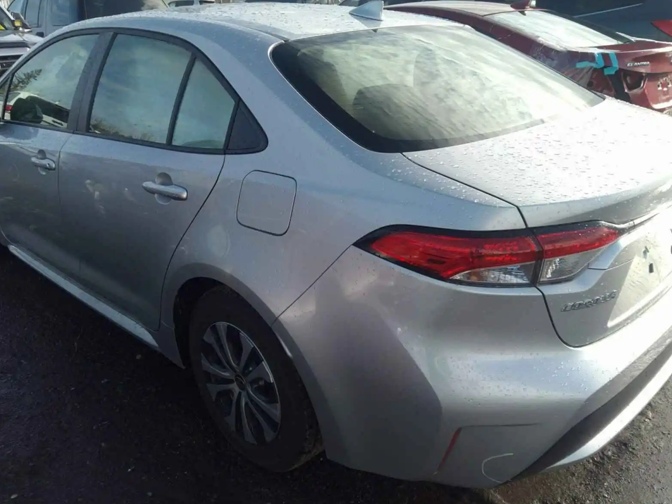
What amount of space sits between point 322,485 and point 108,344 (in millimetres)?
1563

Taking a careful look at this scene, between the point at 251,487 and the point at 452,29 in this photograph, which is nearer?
the point at 251,487

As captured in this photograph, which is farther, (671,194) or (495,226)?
(671,194)

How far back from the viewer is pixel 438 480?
2.01 m

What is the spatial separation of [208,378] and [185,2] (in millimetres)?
18506

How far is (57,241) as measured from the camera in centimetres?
344

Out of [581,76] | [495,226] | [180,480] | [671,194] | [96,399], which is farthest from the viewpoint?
[581,76]

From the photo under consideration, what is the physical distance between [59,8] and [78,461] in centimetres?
1028

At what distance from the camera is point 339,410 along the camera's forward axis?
2.07 meters

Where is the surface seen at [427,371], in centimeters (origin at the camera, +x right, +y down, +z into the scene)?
(25, 33, 183)

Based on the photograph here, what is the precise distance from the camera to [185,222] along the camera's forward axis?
246 centimetres

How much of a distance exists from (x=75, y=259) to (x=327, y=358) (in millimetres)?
1842

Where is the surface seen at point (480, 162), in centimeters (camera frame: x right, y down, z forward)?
(44, -27, 201)

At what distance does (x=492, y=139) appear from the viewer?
2.22m

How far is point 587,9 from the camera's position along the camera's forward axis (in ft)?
25.4

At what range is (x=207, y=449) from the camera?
8.91 feet

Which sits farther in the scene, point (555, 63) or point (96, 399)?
point (555, 63)

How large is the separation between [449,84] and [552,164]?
0.68 meters

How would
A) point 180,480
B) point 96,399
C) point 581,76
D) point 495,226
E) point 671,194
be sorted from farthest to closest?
point 581,76, point 96,399, point 180,480, point 671,194, point 495,226

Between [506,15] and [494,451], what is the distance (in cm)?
483

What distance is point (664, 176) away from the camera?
209cm

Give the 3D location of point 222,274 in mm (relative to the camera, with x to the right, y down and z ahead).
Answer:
(-395, 78, 2296)

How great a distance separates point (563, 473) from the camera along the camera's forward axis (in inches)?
101
